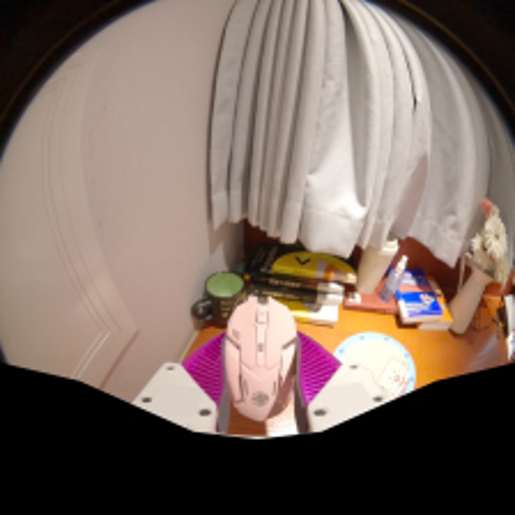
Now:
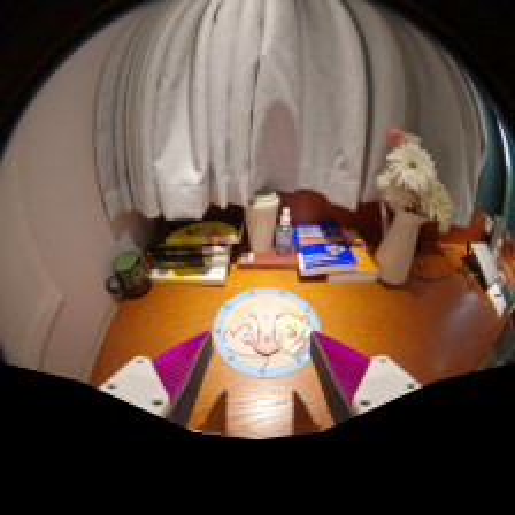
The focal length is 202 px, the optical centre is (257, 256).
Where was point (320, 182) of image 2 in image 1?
[425, 233]
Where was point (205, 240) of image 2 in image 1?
[322, 275]
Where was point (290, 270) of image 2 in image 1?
[390, 315]
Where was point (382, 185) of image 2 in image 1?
[476, 248]
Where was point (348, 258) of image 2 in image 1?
[437, 309]
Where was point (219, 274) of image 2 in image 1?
[332, 314]
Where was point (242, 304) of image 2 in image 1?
[355, 348]
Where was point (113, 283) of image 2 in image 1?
[202, 309]
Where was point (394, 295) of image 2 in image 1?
[457, 342]
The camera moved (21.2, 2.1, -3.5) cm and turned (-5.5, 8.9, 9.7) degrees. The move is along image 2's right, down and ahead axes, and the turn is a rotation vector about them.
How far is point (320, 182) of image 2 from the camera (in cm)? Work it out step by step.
Match in image 1: (425, 233)
Lens distortion: too large to triangulate
Depth by eye ~ 49.7 cm
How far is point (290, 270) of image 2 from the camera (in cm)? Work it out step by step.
Match in image 1: (390, 315)
Lens distortion: too large to triangulate
Depth by eye ~ 53.5 cm
